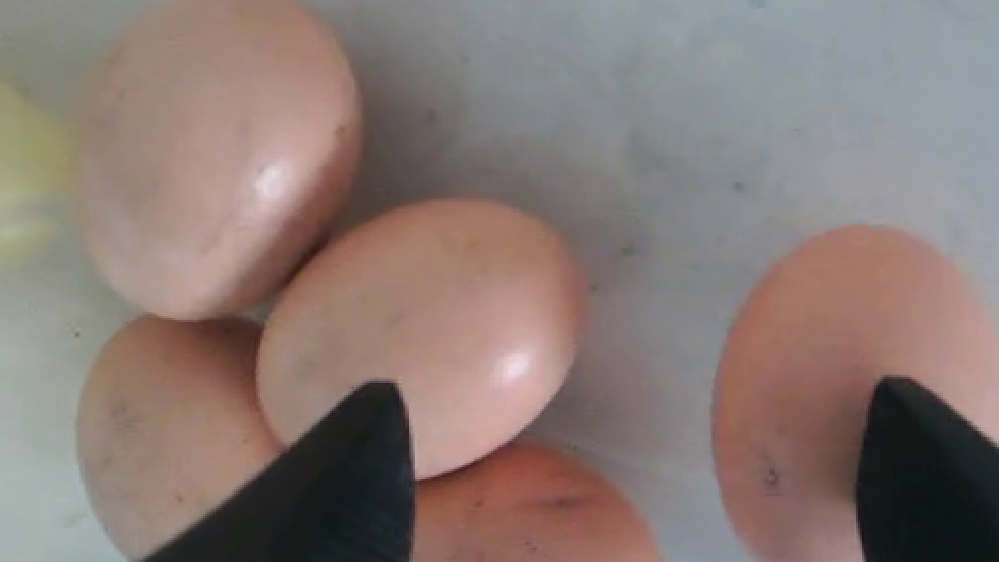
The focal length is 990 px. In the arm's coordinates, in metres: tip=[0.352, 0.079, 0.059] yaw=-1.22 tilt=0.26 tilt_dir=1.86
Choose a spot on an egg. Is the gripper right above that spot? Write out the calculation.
Egg: at (867, 303)
Where the gripper would land: (722, 253)
Gap right in the image ≈ 0.026 m
Gap up in the image ≈ 0.012 m, after correcting for the viewing angle (in raw pixels, the point is below the landing spot)
Image right, in the arm's axes = (cos(yaw), sin(yaw)) = (cos(-1.22), sin(-1.22)) = (0.344, -0.939)
Image up, in the arm's axes = (-sin(yaw), cos(yaw)) = (0.939, 0.344)
Move = gap right × image right + gap up × image up = 0.026 × (0.344, -0.939) + 0.012 × (0.939, 0.344) = (0.020, -0.020) m
Goal = tip + move = (0.352, 0.079) + (0.020, -0.020) = (0.372, 0.059) m
Length of the move = √(0.020² + (-0.020)²) = 0.028 m
Lined up (within 0.02 m)? 0.028 ≥ 0.02, so no
